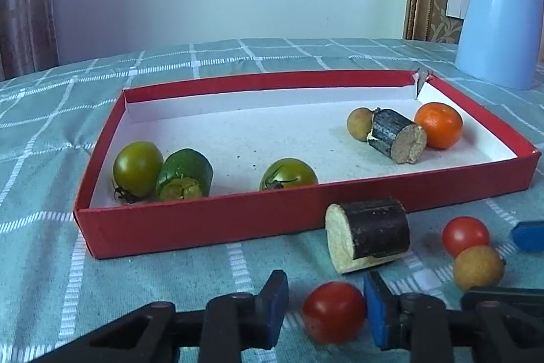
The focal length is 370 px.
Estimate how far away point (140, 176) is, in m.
0.199
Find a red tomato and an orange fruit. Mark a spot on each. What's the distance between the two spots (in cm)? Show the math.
Red tomato: at (335, 309), depth ≈ 13.3 cm
Orange fruit: at (441, 121), depth ≈ 29.1 cm
Offset in the image plane ≈ 13.9 cm
Depth offset = 29.1 − 13.3 = 15.8 cm
Straight-line distance = √(offset in the image plane² + depth offset²) = √(13.9² + 15.8²) = 21.0 cm
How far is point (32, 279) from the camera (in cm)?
14.6
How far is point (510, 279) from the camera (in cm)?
18.0
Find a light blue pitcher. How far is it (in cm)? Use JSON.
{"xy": [498, 50], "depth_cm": 52.0}
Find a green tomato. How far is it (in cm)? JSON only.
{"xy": [139, 163], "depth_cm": 19.9}
